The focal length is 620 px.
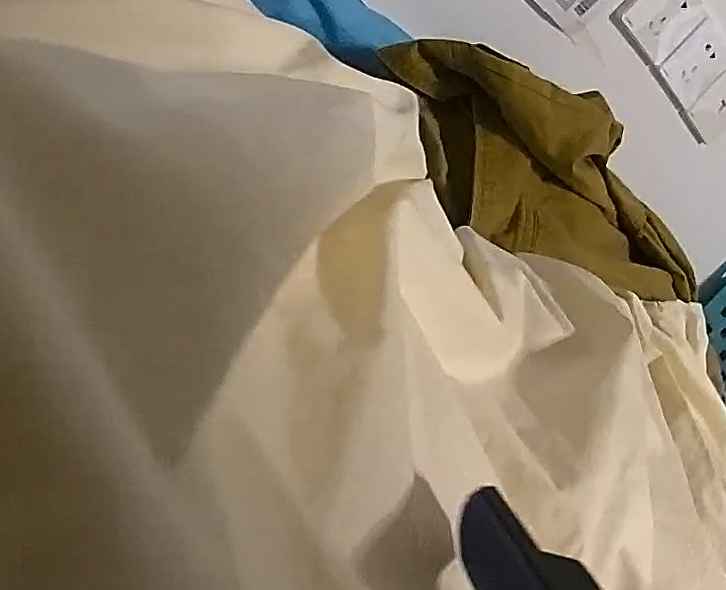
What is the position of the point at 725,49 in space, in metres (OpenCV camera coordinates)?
(0.408, -0.261, 0.552)

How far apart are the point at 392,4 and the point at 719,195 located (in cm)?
57.2

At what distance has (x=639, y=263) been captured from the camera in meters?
0.503

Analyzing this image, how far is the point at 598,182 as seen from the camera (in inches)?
17.10

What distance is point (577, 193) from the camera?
426mm

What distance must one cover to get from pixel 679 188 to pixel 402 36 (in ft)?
1.530

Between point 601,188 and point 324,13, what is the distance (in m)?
0.237

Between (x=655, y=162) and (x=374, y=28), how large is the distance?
0.415 metres

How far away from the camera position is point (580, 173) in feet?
1.357

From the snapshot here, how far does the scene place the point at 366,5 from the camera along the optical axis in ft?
1.445

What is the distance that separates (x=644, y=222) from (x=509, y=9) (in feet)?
0.680

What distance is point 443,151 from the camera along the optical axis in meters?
0.411

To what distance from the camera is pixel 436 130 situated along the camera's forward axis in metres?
0.413

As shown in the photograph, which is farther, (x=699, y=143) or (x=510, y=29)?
(x=699, y=143)

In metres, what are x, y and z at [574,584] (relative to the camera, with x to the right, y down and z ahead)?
(0.035, 0.043, 0.085)

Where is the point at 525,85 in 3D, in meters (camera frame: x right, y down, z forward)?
(0.113, -0.137, 0.388)

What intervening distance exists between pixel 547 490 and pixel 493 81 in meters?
0.289

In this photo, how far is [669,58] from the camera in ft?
1.801

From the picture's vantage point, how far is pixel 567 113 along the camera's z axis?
0.394 metres
